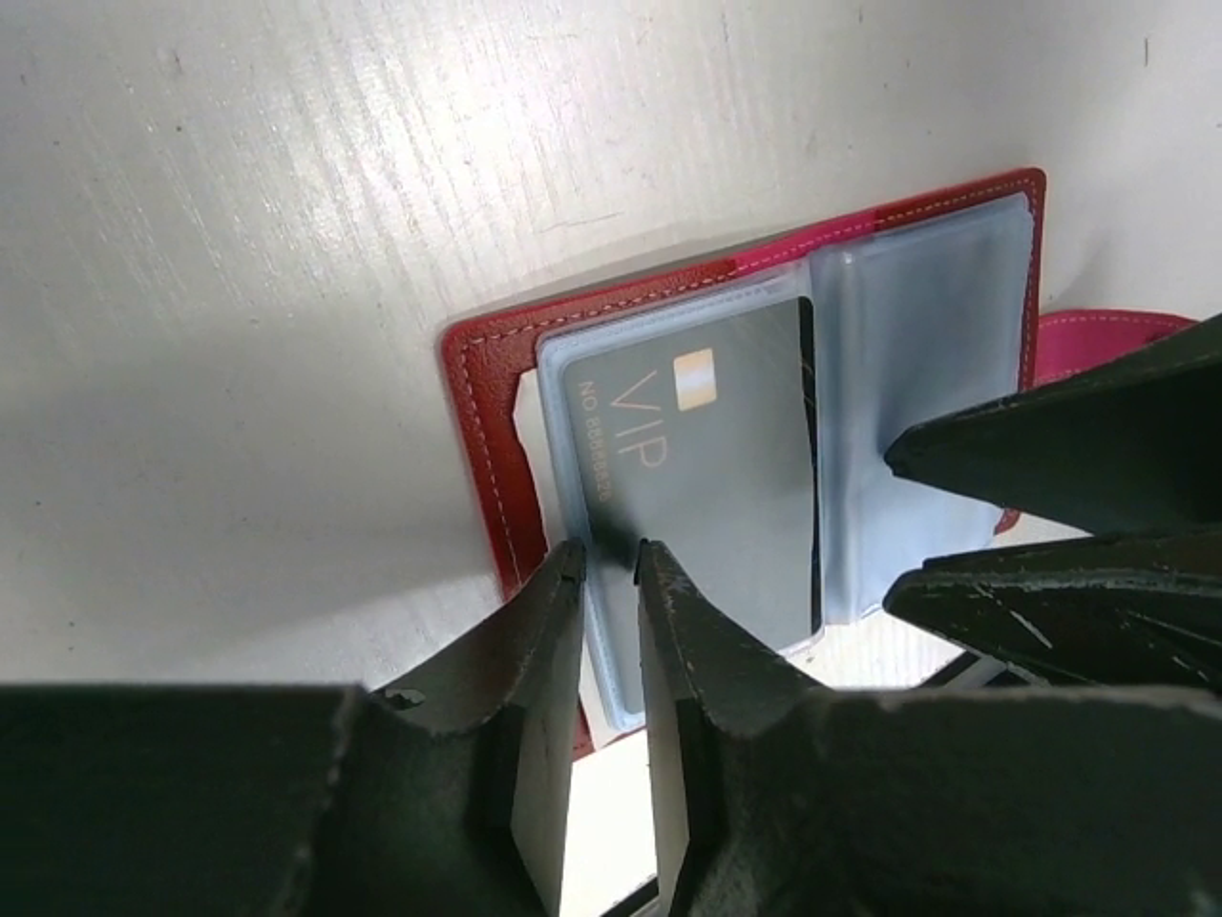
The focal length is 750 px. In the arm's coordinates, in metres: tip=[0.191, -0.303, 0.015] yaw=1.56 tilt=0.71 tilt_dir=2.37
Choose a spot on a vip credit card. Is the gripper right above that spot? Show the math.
Vip credit card: pixel (684, 415)
Where the gripper would land: (598, 550)
Error right in the image ~ 0.020 m
Error up in the image ~ 0.026 m
Image right, in the arm's axes = (cos(yaw), sin(yaw)) = (cos(1.56), sin(1.56)) = (0.011, 1.000)
Image up, in the arm's axes = (-sin(yaw), cos(yaw)) = (-1.000, 0.011)
Move = error right * image right + error up * image up = 0.020 * (0.011, 1.000) + 0.026 * (-1.000, 0.011) = (-0.026, 0.020) m
Target = tip + move = (0.191, -0.303) + (-0.026, 0.020) = (0.165, -0.283) m
Length of the move = sqrt((-0.026)**2 + 0.020**2) = 0.033 m
Lined up (within 0.02 m)? 0.033 >= 0.02, so no
